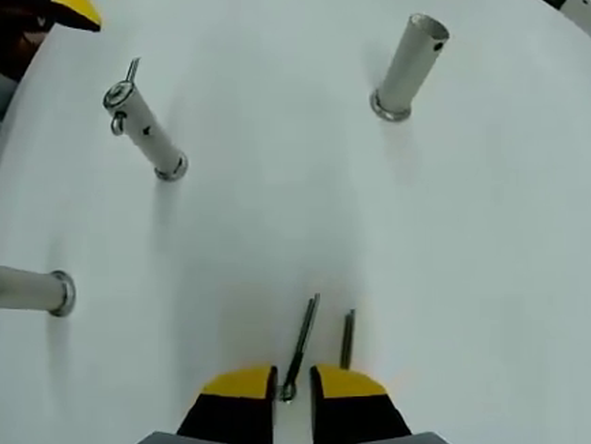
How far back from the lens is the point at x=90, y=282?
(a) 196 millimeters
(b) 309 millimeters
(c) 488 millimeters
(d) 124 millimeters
(d)
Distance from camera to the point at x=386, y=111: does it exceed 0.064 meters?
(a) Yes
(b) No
(a)
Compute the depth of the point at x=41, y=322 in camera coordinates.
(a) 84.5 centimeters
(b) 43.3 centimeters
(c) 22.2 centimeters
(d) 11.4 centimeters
(d)
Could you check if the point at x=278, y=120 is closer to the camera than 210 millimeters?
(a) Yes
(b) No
(a)
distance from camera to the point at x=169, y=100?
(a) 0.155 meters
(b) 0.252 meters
(a)
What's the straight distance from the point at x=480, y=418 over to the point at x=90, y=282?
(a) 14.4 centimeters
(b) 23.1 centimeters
(b)
